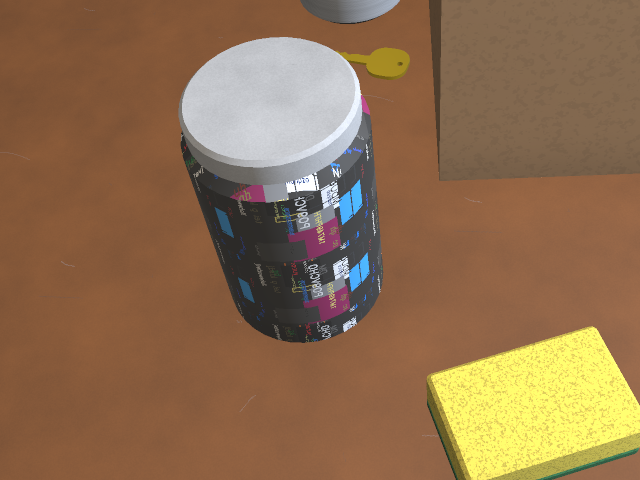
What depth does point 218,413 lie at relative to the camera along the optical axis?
42.7 cm

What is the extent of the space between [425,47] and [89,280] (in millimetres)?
275

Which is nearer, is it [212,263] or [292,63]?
[292,63]

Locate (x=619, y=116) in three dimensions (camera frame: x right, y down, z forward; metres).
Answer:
(0.163, -0.067, 0.454)

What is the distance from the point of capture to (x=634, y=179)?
1.602 ft

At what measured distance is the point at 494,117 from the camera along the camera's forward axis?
0.459 metres

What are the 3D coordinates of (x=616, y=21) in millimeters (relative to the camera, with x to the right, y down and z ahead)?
(144, -106, 404)

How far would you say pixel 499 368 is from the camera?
15.45 inches

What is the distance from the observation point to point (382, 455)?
1.327 feet

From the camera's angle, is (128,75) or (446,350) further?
(128,75)

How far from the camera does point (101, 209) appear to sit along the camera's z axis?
519 mm

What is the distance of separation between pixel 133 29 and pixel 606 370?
421 millimetres

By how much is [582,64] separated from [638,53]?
2.7cm

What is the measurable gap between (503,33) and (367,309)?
15.7 cm

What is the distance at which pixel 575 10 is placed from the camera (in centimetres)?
39.9

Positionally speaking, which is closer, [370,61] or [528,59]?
[528,59]

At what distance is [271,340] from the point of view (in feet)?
1.475
